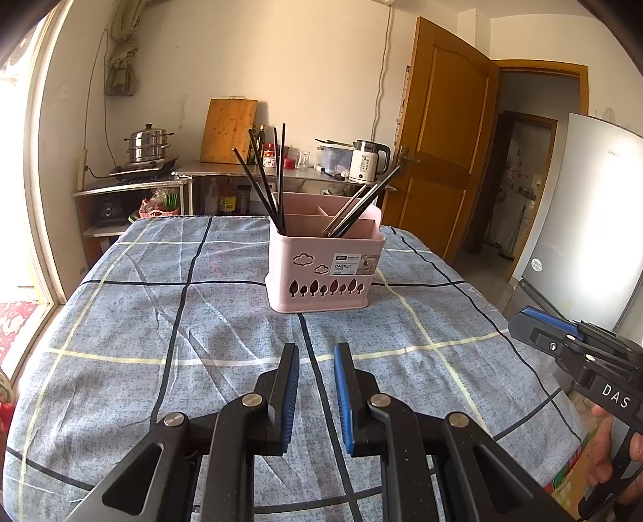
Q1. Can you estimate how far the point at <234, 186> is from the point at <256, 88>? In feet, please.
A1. about 2.2ft

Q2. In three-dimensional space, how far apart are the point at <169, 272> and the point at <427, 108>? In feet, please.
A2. about 5.3ft

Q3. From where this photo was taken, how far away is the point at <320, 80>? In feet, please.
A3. about 4.7ft

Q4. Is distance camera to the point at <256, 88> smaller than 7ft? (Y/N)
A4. Y

